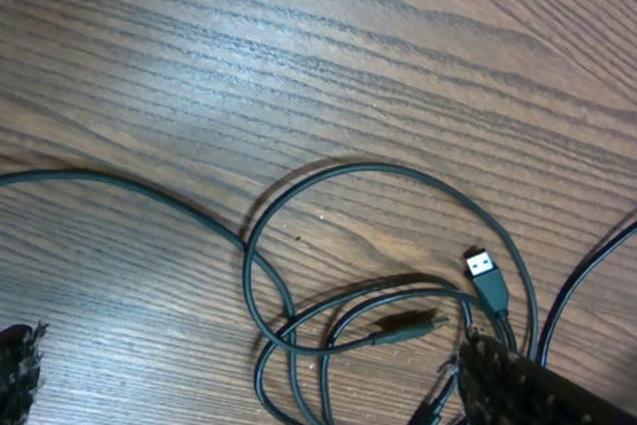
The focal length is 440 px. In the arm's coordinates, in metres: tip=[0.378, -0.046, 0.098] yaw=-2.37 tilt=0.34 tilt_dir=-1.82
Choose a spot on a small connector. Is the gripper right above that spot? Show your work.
Small connector: at (486, 277)
Where the gripper would land: (185, 213)
Error right in the picture ≈ 0.170 m
Error up in the picture ≈ -0.052 m
Picture right, in the arm's axes = (cos(yaw), sin(yaw)) = (cos(-2.37), sin(-2.37)) = (-0.717, -0.697)
Picture up, in the arm's axes = (-sin(yaw), cos(yaw)) = (0.697, -0.717)
Move = error right * picture right + error up * picture up = 0.170 * (-0.717, -0.697) + (-0.052) * (0.697, -0.717) = (-0.158, -0.081) m
Target = tip + move = (0.378, -0.046) + (-0.158, -0.081) = (0.220, -0.127) m
Length of the move = sqrt((-0.158)^2 + (-0.081)^2) = 0.178 m
Lined up (within 0.02 m)? 0.178 >= 0.02, so no
